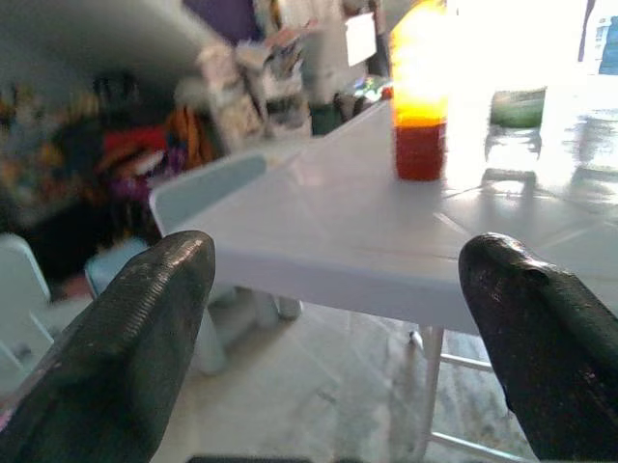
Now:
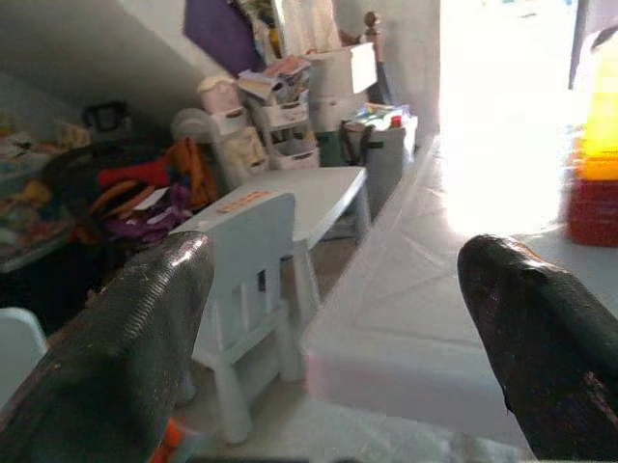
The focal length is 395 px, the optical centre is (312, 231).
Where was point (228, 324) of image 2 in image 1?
hidden
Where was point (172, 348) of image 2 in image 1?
on the gripper
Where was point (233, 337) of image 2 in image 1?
hidden
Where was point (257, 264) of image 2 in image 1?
hidden
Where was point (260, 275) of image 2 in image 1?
hidden
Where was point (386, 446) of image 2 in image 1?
[337, 382]
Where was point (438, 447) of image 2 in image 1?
[382, 385]
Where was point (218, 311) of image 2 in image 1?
hidden
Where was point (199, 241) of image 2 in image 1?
on the gripper
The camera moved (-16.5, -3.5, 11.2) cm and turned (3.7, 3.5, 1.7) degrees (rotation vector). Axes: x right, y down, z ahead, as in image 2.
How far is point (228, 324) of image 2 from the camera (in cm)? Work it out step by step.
Same point in image 1: hidden, so can't triangulate
Depth ≈ 95.1 cm
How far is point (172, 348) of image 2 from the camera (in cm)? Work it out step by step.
Same point in image 1: it moves with the camera, so can't triangulate
Depth ≈ 7.3 cm
